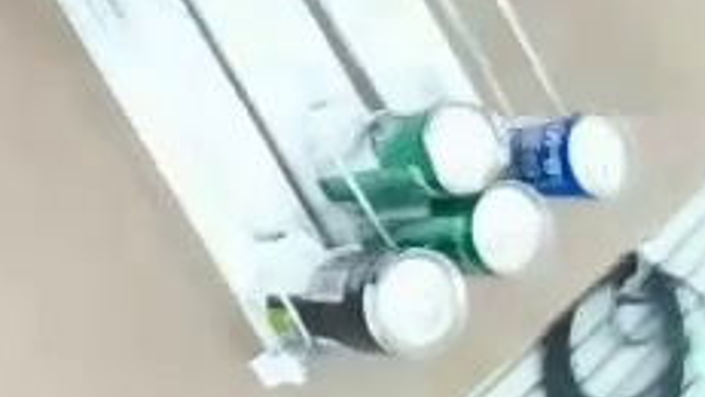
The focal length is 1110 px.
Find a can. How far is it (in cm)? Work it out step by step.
Position in the image: (395, 303)
Endpoints: (369, 251), (369, 352)
Span in the image = 352 - 251 = 101 px
Real span ≈ 5.1 cm
Depth = focal length · real span / span in the image = 1110 · 5.1 / 101 = 56.0 cm
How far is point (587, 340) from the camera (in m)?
0.940
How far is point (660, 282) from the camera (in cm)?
97.1
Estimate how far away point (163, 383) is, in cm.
64.6
